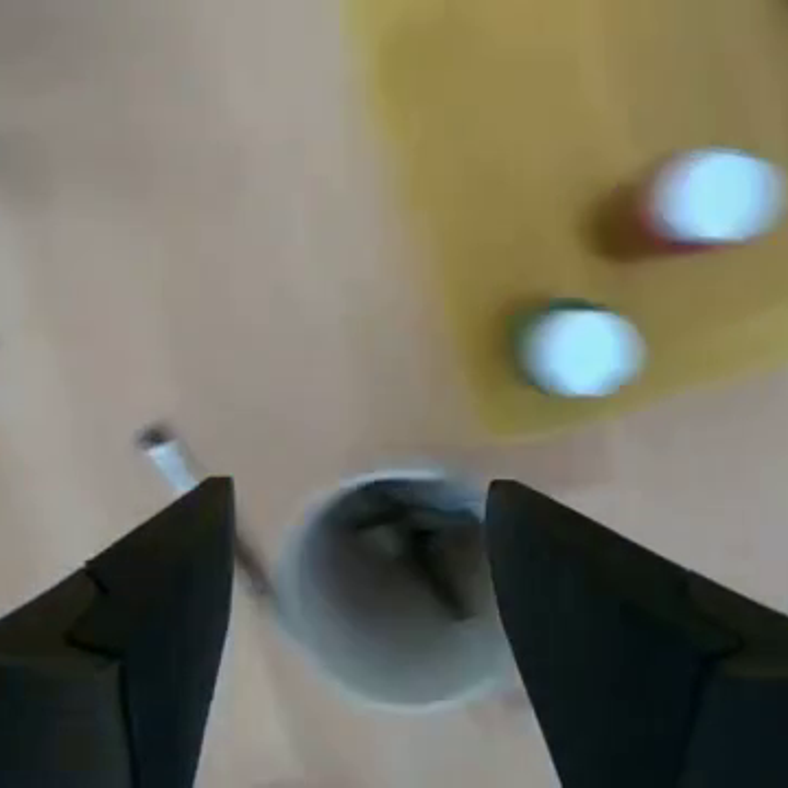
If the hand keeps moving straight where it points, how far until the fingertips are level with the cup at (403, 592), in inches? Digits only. 5.1
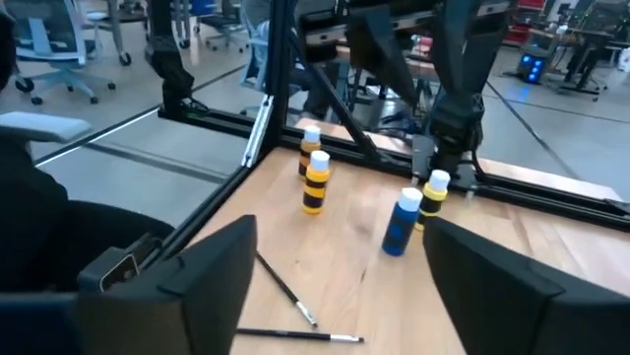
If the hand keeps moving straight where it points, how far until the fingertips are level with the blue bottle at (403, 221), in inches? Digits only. 11.0
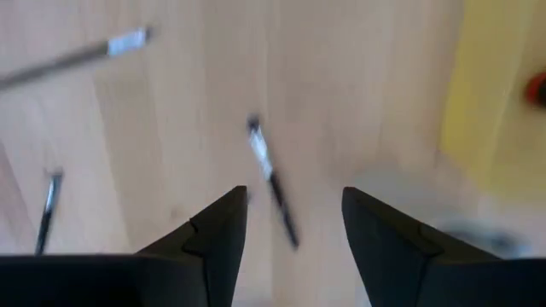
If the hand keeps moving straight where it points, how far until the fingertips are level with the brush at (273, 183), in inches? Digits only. 4.8
